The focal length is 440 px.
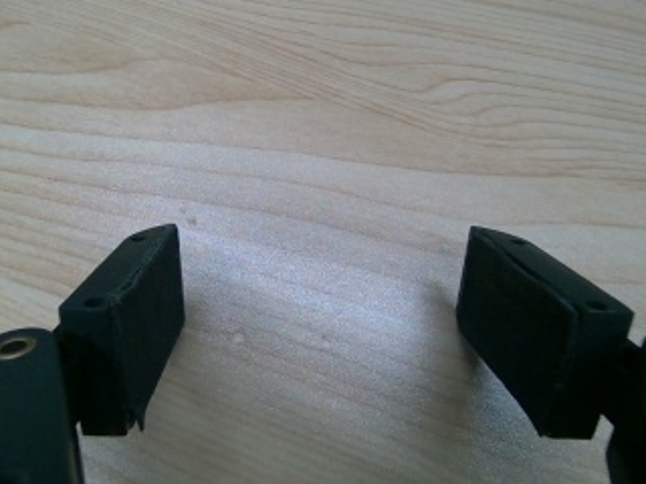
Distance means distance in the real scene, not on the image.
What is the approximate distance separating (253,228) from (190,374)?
0.130 ft

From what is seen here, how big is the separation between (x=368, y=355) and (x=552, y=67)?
4.75 inches

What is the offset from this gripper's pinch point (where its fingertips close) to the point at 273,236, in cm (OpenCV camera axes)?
(-1.2, -0.8, 0.1)

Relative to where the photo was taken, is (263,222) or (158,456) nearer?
(158,456)

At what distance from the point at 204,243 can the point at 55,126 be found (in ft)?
0.208

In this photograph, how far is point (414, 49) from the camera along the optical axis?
0.505 feet

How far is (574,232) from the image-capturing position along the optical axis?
122 mm

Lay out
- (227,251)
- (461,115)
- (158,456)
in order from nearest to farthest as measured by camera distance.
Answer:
(158,456) → (227,251) → (461,115)

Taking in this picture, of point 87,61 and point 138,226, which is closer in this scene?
point 138,226

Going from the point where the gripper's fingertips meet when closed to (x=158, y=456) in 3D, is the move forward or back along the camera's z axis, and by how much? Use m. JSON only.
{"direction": "back", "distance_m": 0.026}

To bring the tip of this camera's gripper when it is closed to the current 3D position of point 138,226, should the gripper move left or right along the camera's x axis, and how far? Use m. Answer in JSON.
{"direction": "left", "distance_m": 0.048}

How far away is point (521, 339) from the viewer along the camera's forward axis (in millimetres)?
75

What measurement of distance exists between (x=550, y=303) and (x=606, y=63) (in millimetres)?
129

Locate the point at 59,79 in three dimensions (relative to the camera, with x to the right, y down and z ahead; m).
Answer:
(-0.086, -0.053, 0.136)

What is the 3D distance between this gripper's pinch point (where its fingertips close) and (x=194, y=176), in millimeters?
44

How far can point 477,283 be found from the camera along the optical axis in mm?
88

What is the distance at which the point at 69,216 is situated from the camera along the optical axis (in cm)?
11.2

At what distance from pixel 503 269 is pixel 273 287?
52mm

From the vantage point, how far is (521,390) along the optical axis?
2.95 inches

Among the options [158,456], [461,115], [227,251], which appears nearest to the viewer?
[158,456]

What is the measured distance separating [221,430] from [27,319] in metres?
0.054

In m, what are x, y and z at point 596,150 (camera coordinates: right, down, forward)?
(0.081, -0.028, 0.138)

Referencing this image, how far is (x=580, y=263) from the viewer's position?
0.387 feet

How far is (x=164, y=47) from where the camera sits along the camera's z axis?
14.6cm

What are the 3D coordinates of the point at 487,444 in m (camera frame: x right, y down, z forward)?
(0.034, 0.043, 0.095)

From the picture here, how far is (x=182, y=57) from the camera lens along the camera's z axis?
0.473 ft

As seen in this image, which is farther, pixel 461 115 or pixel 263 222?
pixel 461 115
